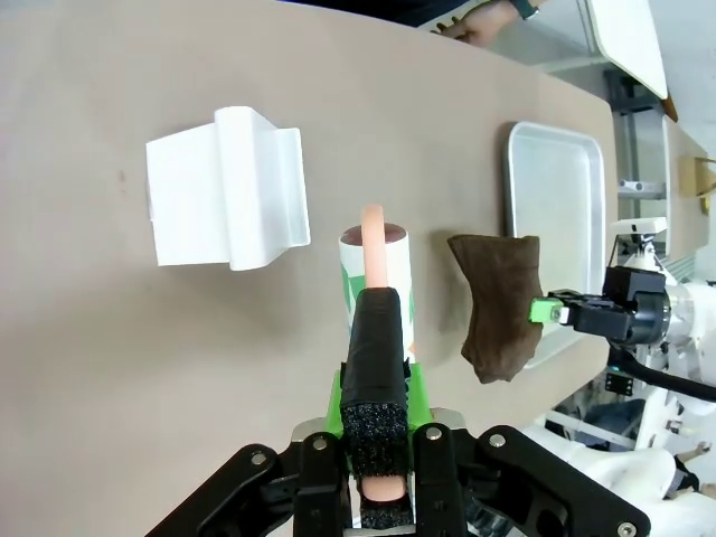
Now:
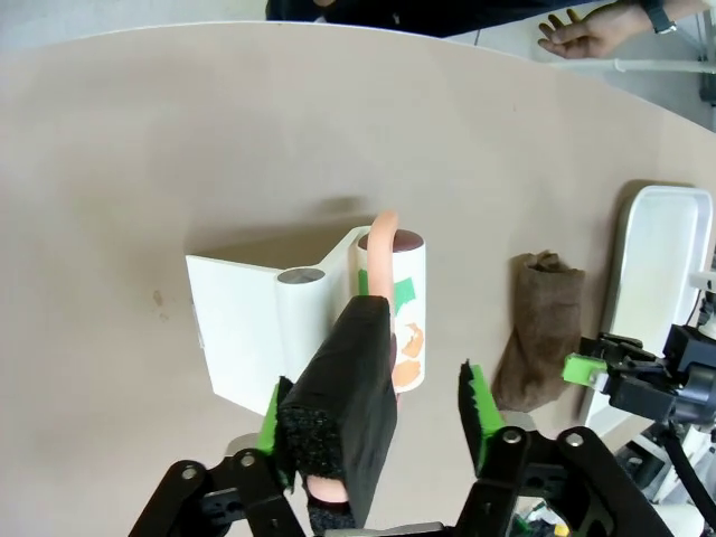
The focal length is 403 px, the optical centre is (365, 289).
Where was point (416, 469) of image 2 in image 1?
hidden
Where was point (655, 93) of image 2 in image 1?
hidden
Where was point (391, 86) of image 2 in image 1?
[295, 37]
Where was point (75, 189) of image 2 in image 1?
[70, 94]
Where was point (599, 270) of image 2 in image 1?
[492, 193]
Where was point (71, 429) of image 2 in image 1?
[29, 308]
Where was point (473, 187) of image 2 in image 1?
[364, 110]
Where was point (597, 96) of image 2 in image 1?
[465, 53]
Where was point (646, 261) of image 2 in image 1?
[540, 195]
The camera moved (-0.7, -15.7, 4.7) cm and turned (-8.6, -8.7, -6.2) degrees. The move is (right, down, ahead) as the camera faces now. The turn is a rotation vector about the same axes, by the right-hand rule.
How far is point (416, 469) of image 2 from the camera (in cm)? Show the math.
Same point in image 1: hidden, so can't triangulate
Depth: about 39.4 cm
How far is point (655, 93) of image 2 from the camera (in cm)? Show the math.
Same point in image 1: hidden, so can't triangulate
Depth: about 179.7 cm
